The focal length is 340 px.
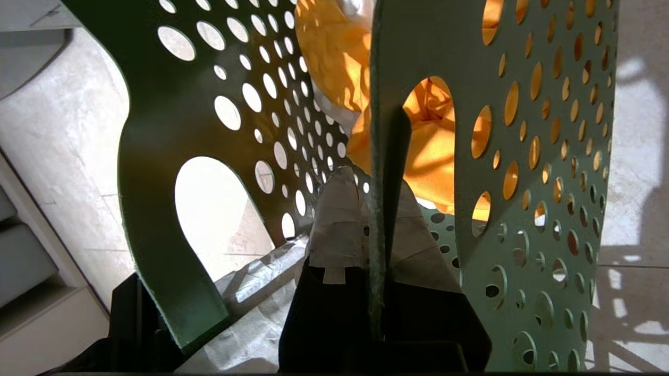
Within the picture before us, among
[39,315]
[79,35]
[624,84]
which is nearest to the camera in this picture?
[624,84]

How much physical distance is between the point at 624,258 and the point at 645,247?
0.03 metres

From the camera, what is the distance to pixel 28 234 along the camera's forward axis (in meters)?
1.36

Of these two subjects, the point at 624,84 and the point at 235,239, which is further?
the point at 235,239

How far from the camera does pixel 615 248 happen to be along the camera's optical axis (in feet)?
1.56

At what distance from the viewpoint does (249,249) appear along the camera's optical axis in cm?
89.7

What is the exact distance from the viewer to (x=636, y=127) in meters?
0.41

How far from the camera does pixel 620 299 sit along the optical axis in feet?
1.64

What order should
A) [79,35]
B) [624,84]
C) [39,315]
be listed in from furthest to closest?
1. [39,315]
2. [79,35]
3. [624,84]

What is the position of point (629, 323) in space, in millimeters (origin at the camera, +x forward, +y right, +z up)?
(509, 442, -204)

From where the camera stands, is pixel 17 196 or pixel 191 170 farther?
pixel 17 196

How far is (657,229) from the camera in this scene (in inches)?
17.60

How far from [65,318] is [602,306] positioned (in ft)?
5.91

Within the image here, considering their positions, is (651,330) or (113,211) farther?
(113,211)

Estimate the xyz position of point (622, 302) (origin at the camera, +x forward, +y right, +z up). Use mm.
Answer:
(500, 424, -169)

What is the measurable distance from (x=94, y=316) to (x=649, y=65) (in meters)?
1.92

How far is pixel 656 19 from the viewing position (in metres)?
0.36

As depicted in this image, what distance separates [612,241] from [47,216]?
184.4 centimetres

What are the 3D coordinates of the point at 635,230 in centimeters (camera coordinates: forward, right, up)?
(45.8, 40.5, -5.8)

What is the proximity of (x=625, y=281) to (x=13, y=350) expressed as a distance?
6.059 ft

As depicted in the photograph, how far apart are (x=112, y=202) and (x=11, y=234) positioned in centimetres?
59.5

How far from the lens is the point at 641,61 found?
377 millimetres

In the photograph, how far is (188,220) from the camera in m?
0.96
